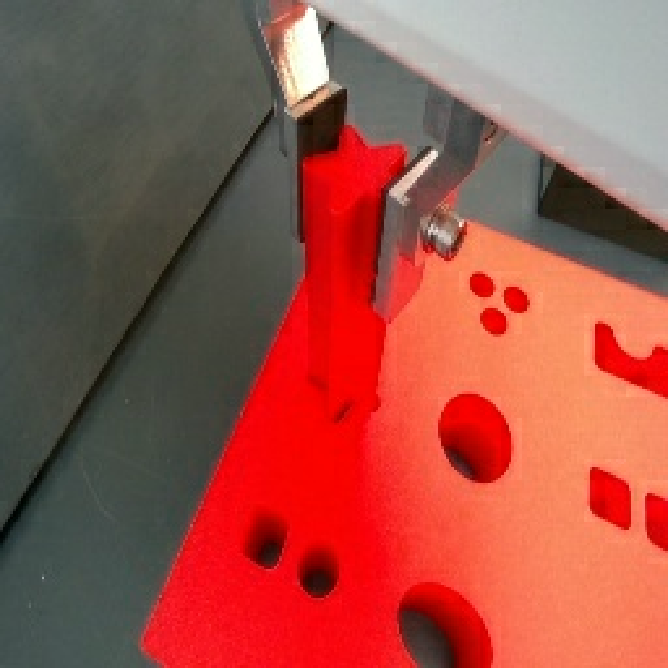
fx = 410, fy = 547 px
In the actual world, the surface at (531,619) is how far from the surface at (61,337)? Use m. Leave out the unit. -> 0.267
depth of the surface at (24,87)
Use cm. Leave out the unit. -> 23.9
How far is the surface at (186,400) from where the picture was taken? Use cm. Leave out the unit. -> 25.9
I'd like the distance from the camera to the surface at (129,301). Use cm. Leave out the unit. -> 27.4
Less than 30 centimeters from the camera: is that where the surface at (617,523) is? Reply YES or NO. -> YES
